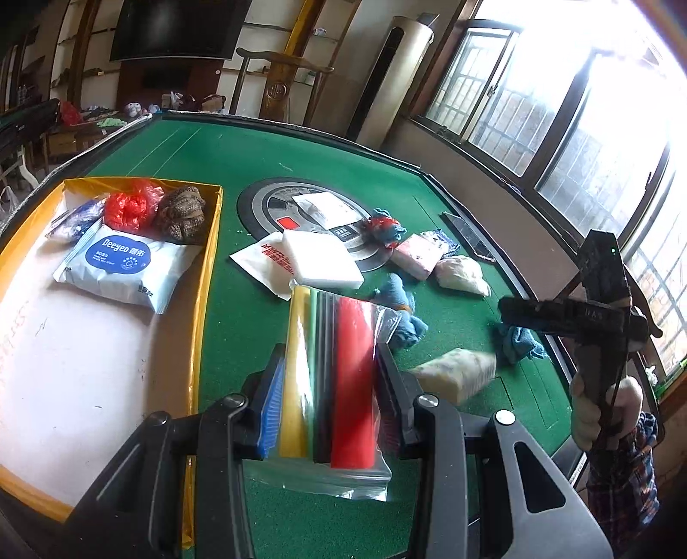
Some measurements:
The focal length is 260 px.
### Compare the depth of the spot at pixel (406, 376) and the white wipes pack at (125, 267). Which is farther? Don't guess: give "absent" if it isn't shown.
the white wipes pack at (125, 267)

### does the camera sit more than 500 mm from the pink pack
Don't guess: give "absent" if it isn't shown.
no

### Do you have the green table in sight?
yes

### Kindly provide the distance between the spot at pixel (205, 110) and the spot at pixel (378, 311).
2392 mm

